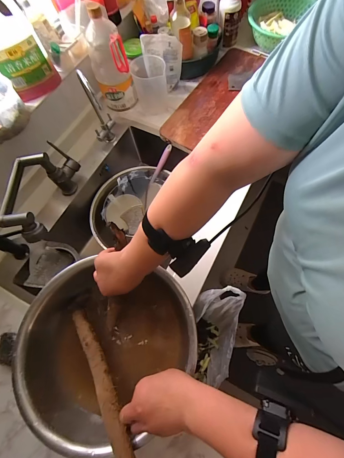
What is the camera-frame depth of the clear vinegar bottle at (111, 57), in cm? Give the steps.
Edges: (91, 2), (123, 111)
True size parallel to the image plane ≈ 33.4 cm
Size in pixels = √((123 − 91)² + (111 − 2)²) = 114 px
Focal length ≈ 240 px
Distance = focal length × true size / size in pixels = 240 × 33.4 / 114 = 70.3 cm
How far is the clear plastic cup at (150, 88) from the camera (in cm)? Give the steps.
Edges: (145, 54), (153, 114)
True size parallel to the image plane ≈ 20.3 cm
Size in pixels = √((153 − 145)² + (114 − 54)²) = 61 px
Distance = focal length × true size / size in pixels = 240 × 20.3 / 61 = 79.9 cm
